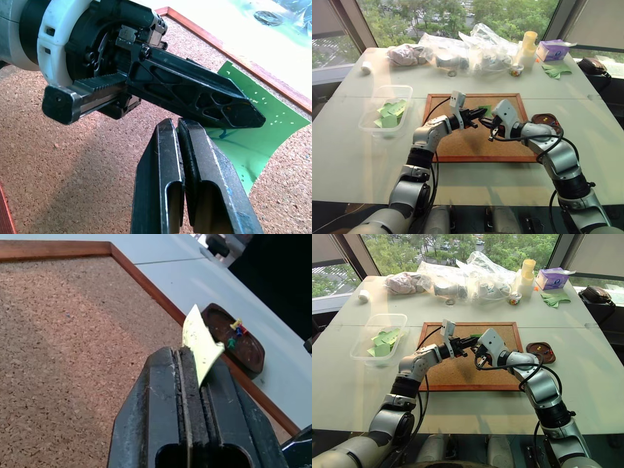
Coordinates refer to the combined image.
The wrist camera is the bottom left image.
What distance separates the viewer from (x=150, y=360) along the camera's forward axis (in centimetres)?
8.0

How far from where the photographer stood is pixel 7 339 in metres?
0.14

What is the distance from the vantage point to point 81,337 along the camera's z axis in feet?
0.58

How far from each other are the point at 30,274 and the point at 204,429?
169mm

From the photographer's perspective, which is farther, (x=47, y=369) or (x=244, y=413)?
(x=47, y=369)

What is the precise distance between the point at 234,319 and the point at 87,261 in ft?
0.76

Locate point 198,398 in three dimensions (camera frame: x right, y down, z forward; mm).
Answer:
(10, 11, 69)

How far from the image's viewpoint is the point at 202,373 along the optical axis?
2.91 inches

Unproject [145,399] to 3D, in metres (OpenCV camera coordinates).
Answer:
(-0.003, 0.011, 0.068)

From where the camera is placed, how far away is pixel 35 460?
0.12 m

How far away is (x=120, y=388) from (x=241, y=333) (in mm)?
257

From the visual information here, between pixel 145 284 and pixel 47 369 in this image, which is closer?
pixel 47 369

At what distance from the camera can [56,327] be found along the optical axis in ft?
0.56

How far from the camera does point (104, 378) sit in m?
0.17

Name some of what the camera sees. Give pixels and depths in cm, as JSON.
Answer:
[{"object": "green note", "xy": [203, 345], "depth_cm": 8.4}]

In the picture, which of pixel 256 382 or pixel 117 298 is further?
pixel 256 382

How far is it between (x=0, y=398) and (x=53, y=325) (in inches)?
2.34

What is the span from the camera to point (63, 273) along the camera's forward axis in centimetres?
21.1
